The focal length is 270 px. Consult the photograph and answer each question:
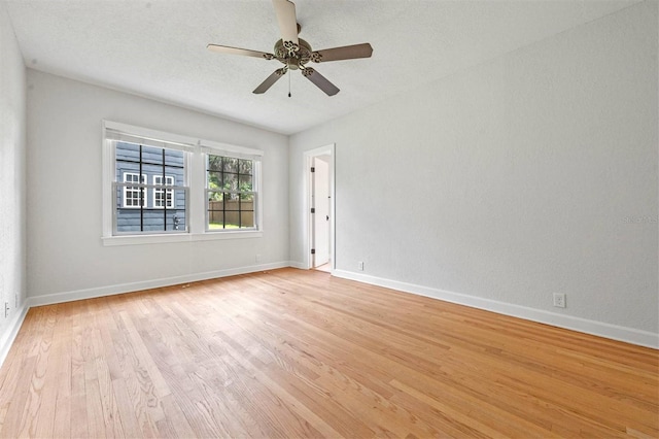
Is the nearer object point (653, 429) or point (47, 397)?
point (653, 429)

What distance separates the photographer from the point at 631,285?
7.13ft

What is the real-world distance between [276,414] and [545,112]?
128 inches

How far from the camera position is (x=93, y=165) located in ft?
11.2

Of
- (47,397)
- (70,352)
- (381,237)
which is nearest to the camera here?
(47,397)

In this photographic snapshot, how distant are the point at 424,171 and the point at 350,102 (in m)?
1.49

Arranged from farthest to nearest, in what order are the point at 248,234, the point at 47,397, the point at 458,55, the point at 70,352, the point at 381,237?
the point at 248,234 → the point at 381,237 → the point at 458,55 → the point at 70,352 → the point at 47,397

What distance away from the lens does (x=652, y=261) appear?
2098mm

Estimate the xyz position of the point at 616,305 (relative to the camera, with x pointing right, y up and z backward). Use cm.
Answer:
(237, -71, -223)

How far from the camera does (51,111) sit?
3.15 m

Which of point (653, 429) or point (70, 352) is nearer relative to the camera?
point (653, 429)

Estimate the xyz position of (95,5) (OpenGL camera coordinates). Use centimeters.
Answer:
(-184, 168, -213)

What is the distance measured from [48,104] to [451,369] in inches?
192

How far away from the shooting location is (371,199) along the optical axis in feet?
13.3

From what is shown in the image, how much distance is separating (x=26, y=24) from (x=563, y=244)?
202 inches

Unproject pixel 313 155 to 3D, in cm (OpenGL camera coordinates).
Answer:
(-30, 121, -506)

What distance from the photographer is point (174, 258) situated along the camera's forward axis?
4.07 m

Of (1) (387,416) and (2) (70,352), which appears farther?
(2) (70,352)

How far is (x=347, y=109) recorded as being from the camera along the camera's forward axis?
165 inches

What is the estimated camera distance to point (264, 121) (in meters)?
4.68

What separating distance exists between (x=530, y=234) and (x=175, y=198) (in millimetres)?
4617

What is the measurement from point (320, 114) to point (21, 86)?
3424mm

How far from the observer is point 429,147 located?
3389mm
